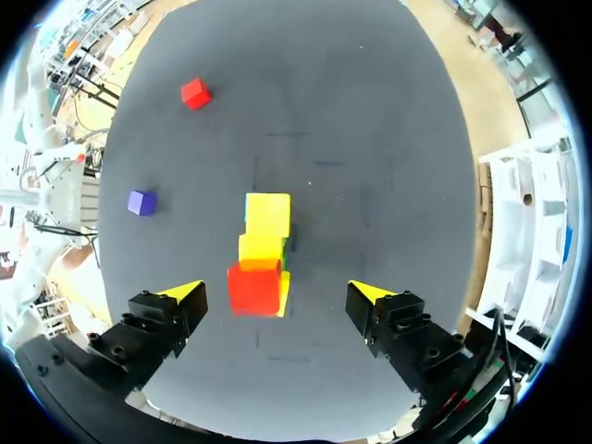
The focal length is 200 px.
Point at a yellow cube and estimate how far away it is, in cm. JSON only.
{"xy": [265, 208], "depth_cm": 13.5}
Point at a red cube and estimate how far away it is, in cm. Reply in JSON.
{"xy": [196, 96], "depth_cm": 20.9}
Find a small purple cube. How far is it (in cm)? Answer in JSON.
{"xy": [142, 201], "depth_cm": 21.1}
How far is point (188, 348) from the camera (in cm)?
23.8
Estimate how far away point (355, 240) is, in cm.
21.6
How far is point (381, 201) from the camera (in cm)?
21.2
